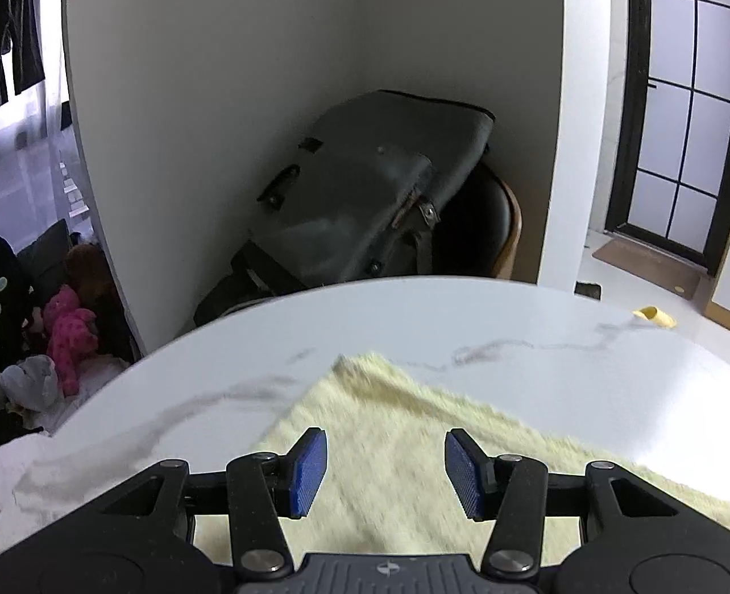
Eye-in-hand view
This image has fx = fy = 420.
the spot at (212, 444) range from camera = 0.227 m.
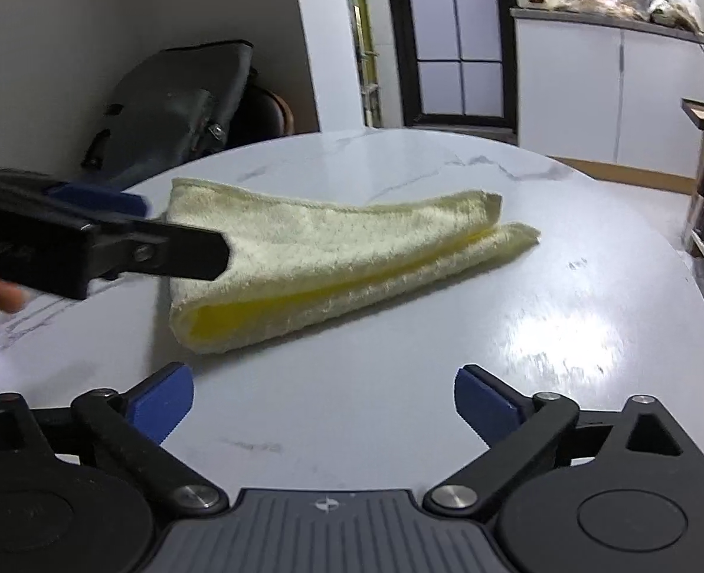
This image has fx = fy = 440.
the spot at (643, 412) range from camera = 0.077 m.
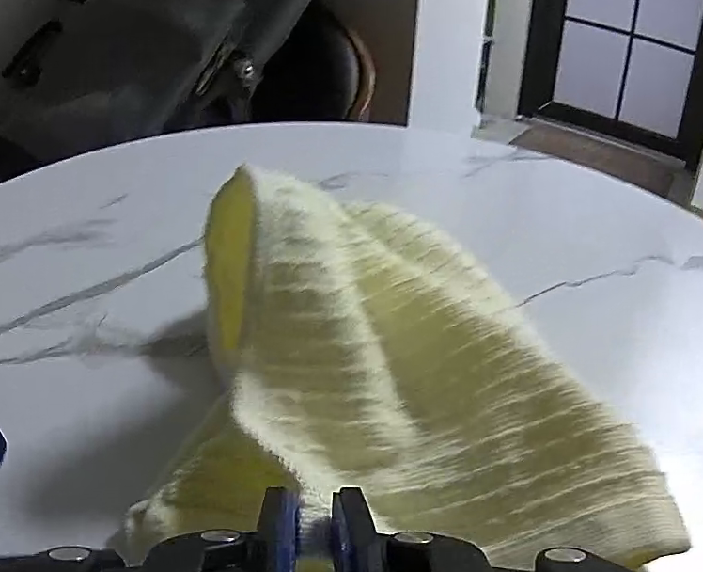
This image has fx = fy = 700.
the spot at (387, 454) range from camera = 0.199 m.
